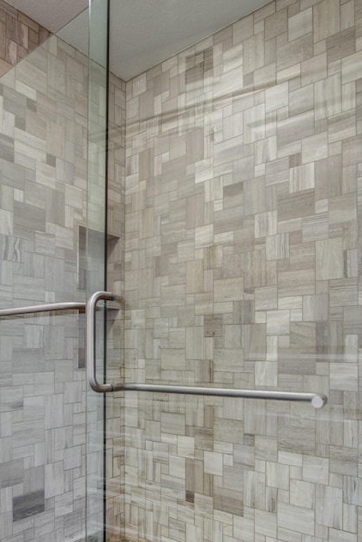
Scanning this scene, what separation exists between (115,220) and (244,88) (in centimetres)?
43

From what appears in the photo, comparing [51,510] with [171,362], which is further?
[51,510]

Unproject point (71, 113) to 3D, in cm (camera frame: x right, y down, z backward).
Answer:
(-36, -52, -158)

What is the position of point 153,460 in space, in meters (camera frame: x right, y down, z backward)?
(-0.06, 0.45, -1.11)

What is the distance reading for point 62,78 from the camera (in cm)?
161

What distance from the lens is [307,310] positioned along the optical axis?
0.96 metres

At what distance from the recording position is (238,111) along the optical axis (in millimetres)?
1068

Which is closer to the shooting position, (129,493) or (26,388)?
(129,493)

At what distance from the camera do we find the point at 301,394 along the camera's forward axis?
95cm

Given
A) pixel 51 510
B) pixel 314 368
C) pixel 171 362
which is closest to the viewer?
pixel 314 368

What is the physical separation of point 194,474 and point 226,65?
36.4 inches

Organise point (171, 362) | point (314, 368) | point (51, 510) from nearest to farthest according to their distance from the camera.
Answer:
1. point (314, 368)
2. point (171, 362)
3. point (51, 510)

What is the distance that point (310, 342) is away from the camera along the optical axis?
0.95m

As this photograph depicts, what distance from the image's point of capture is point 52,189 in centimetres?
160

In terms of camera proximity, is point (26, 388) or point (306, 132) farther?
point (26, 388)

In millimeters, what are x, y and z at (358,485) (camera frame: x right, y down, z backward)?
(331, 402, -893)

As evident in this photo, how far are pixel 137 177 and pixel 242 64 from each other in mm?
351

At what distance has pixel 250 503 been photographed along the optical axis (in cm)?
99

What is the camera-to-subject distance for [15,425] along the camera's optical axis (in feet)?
5.30

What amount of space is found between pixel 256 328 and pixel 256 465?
0.94 ft

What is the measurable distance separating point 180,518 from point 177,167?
811 mm

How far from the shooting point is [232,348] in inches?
41.0

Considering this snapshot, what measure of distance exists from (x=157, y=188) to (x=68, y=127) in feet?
1.94
